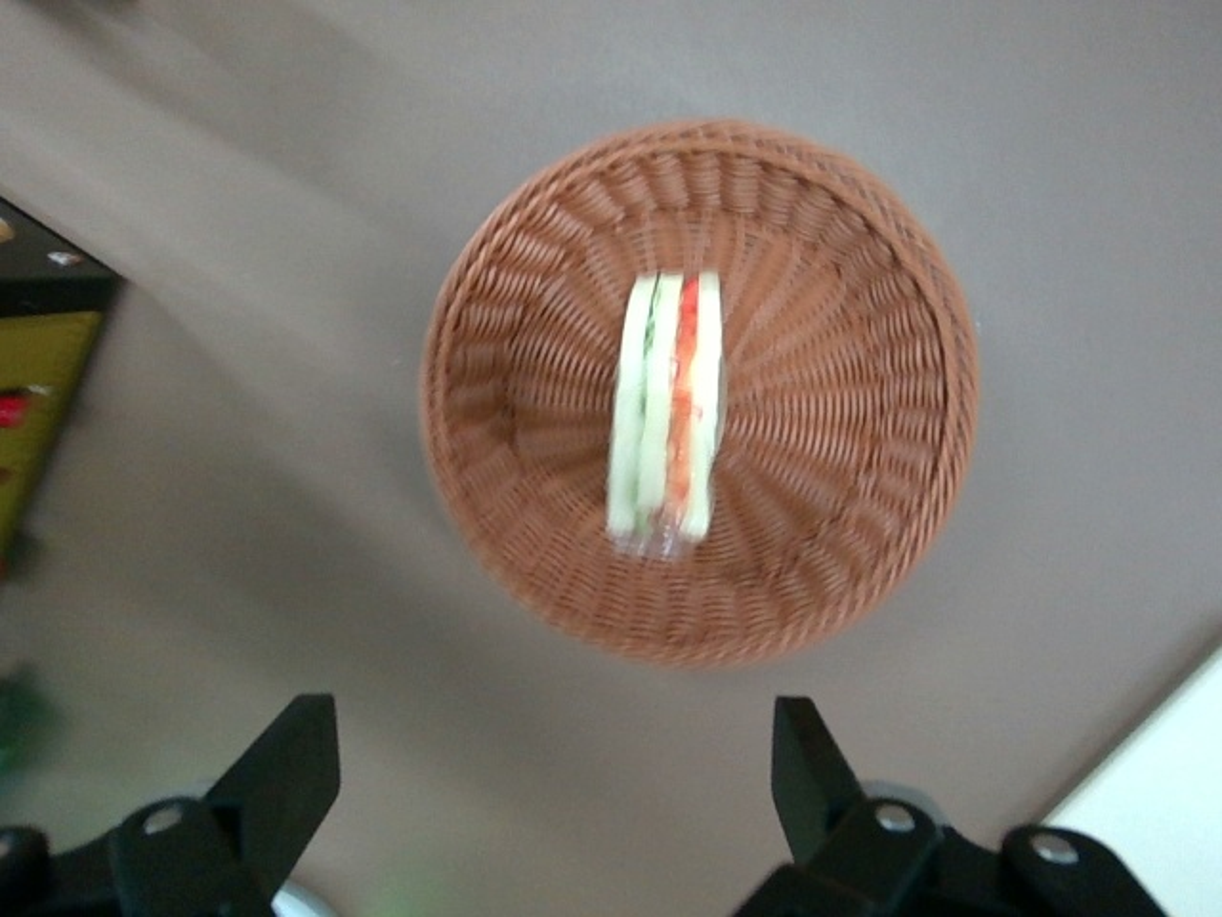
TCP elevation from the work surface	301 mm
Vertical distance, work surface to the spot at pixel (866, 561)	41 mm
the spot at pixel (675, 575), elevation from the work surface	15 mm
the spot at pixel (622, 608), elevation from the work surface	35 mm
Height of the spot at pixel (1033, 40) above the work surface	0 mm
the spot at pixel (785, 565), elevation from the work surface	19 mm
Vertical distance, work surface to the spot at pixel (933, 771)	0 mm
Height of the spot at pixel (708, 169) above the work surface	39 mm
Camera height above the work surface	443 mm
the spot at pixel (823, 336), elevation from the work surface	16 mm
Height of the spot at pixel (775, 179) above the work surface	43 mm
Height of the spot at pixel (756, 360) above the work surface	17 mm
